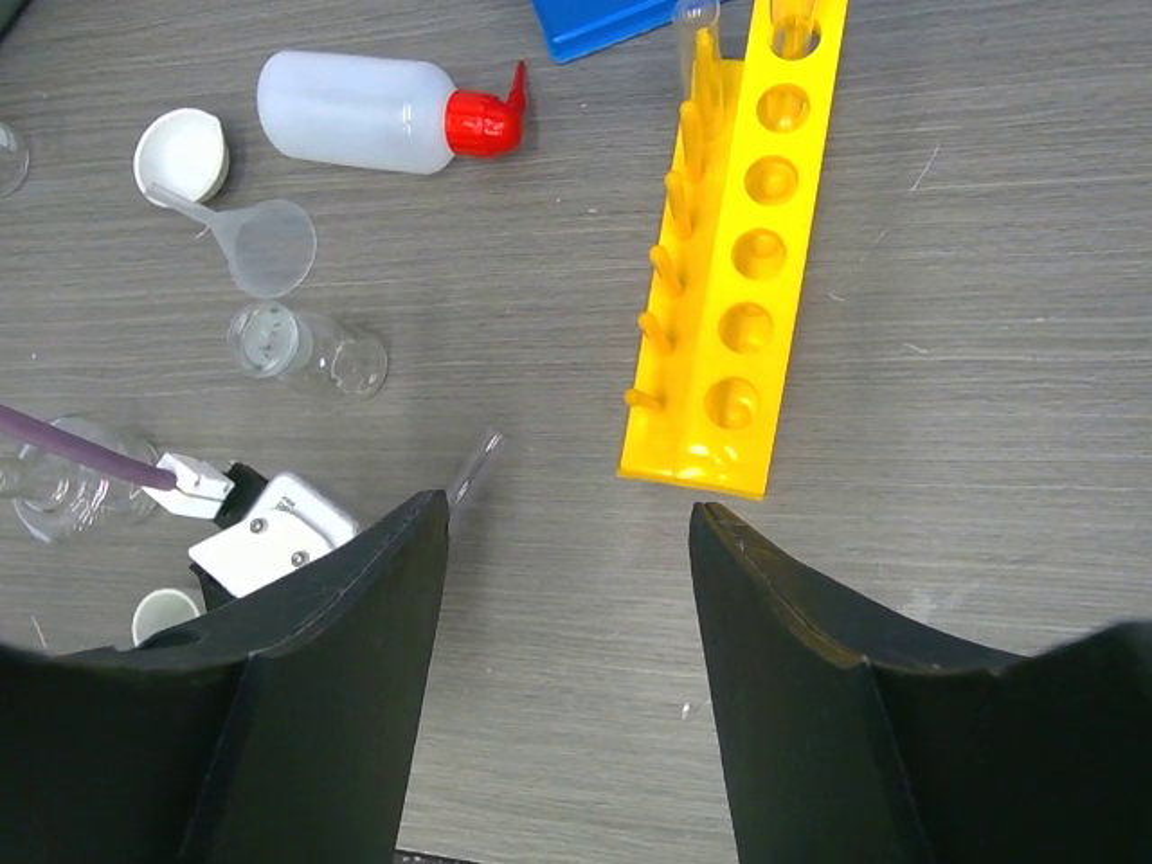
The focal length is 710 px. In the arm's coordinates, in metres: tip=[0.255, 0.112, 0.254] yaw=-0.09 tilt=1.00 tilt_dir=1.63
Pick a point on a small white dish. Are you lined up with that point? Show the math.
Small white dish: at (182, 152)
Spot straight below the gripper: (677, 513)
Gap right in the picture ≈ -0.310 m
Gap up in the picture ≈ 0.228 m
Picture right, in the arm's axes = (cos(yaw), sin(yaw)) = (cos(-0.09), sin(-0.09)) = (0.996, -0.090)
Picture up, in the arm's axes = (-sin(yaw), cos(yaw)) = (0.090, 0.996)
Move = gap right × picture right + gap up × picture up = -0.310 × (0.996, -0.090) + 0.228 × (0.090, 0.996) = (-0.288, 0.255) m
Goal = tip + move = (0.255, 0.112) + (-0.288, 0.255) = (-0.033, 0.367) m
Distance to move = √((-0.288)² + 0.255²) = 0.385 m
Lined up (within 0.02 m)? 0.385 ≥ 0.02, so no
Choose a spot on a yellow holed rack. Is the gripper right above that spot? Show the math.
Yellow holed rack: at (717, 323)
Spot straight below the gripper: (677, 513)
Gap right in the picture ≈ 0.027 m
Gap up in the picture ≈ 0.080 m
Picture right, in the arm's axes = (cos(yaw), sin(yaw)) = (cos(-0.09), sin(-0.09)) = (0.996, -0.090)
Picture up, in the arm's axes = (-sin(yaw), cos(yaw)) = (0.090, 0.996)
Move = gap right × picture right + gap up × picture up = 0.027 × (0.996, -0.090) + 0.080 × (0.090, 0.996) = (0.034, 0.077) m
Goal = tip + move = (0.255, 0.112) + (0.034, 0.077) = (0.289, 0.189) m
Distance to move = √(0.034² + 0.077²) = 0.084 m
Lined up (within 0.02 m)? 0.084 ≥ 0.02, so no
